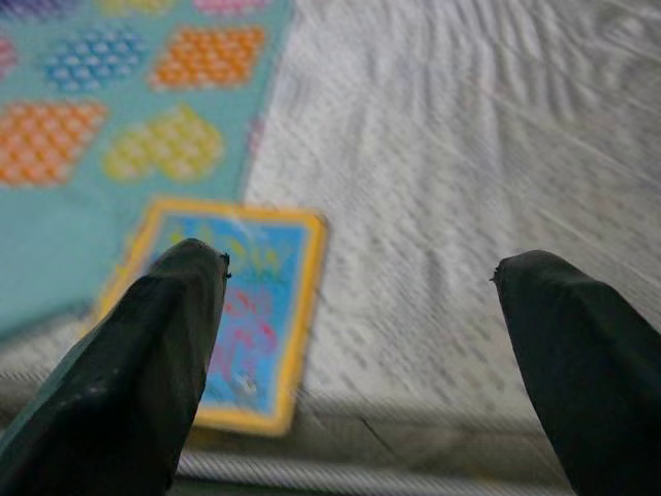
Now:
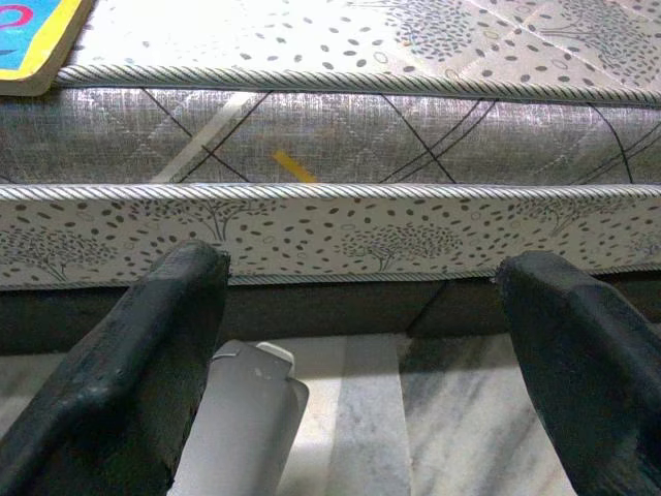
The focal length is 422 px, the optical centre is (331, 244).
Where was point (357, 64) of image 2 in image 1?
hidden
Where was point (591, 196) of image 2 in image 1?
out of view
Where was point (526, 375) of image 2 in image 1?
on the gripper
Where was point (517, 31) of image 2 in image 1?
out of view
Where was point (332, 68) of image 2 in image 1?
hidden
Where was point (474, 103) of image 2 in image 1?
out of view
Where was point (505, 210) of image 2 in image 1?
out of view
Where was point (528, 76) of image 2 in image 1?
out of view
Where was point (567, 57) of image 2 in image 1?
out of view
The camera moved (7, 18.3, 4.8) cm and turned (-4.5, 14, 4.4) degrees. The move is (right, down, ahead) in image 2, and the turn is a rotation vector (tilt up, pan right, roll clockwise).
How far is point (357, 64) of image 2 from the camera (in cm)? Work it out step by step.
Match in image 1: hidden, so can't triangulate
Depth ≈ 25.6 cm
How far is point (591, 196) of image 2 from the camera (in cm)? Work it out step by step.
Match in image 1: out of view, so can't triangulate
Depth ≈ 31.4 cm
